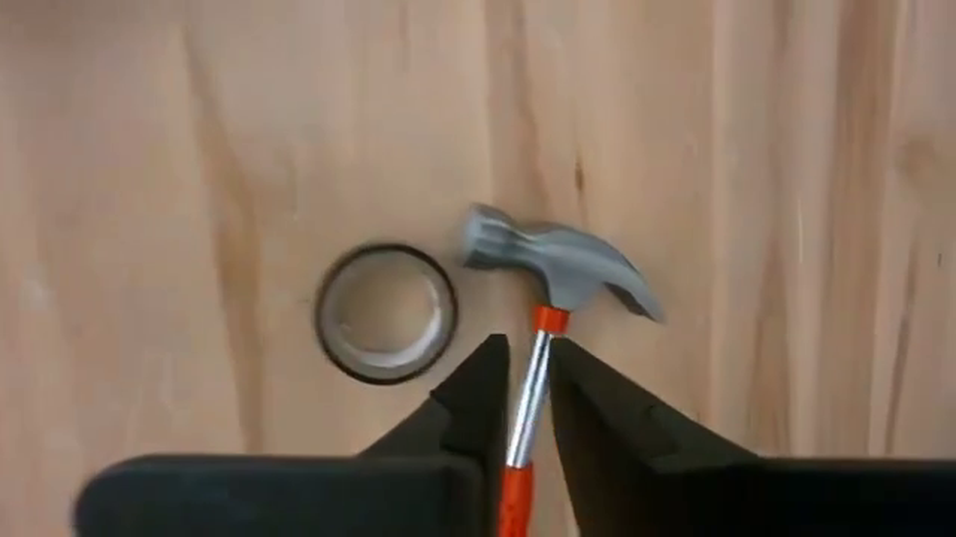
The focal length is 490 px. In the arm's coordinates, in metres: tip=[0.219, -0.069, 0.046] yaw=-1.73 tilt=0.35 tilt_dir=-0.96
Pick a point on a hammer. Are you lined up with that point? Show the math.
Hammer: pixel (556, 276)
Where the gripper would land: (472, 314)
Offset right in the image ≈ 0.022 m
Offset up in the image ≈ 0.014 m
Image right, in the arm's axes = (cos(yaw), sin(yaw)) = (cos(-1.73), sin(-1.73)) = (-0.159, -0.987)
Image up, in the arm's axes = (-sin(yaw), cos(yaw)) = (0.987, -0.159)
Move = offset right * image right + offset up * image up = 0.022 * (-0.159, -0.987) + 0.014 * (0.987, -0.159) = (0.010, -0.024) m
Goal = tip + move = (0.219, -0.069) + (0.010, -0.024) = (0.229, -0.093) m
Distance to move = sqrt(0.010^2 + (-0.024)^2) = 0.026 m
Lined up (within 0.02 m)? 0.026 >= 0.02, so no
